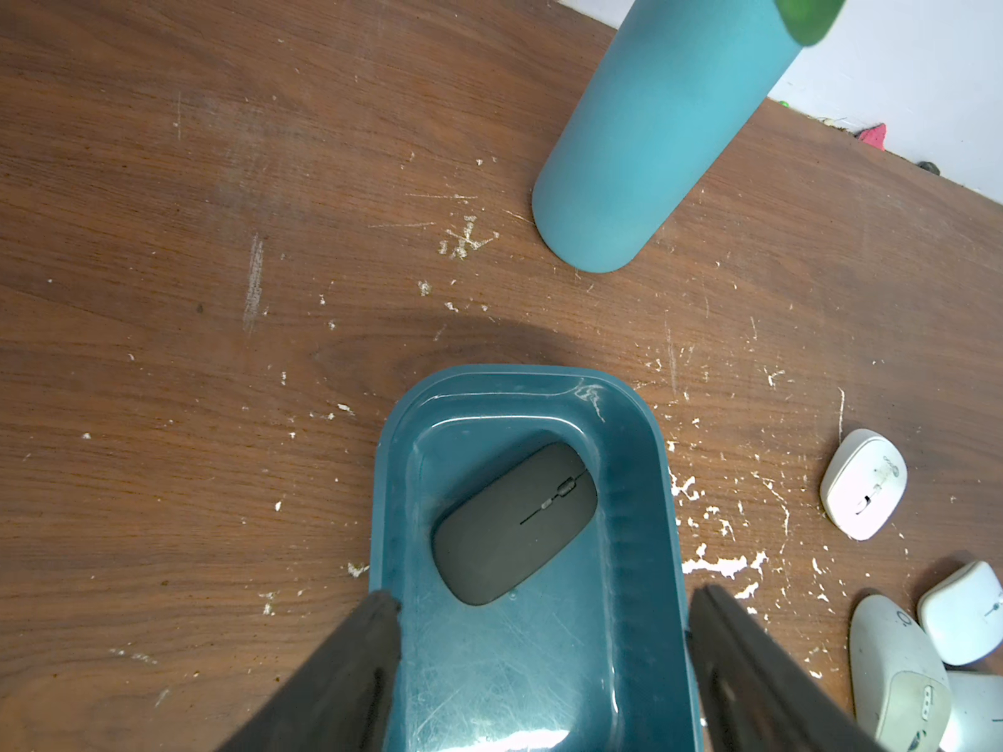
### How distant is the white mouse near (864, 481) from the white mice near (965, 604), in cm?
Close to 14 centimetres.

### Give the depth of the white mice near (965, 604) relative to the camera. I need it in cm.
Depth: 37 centimetres.

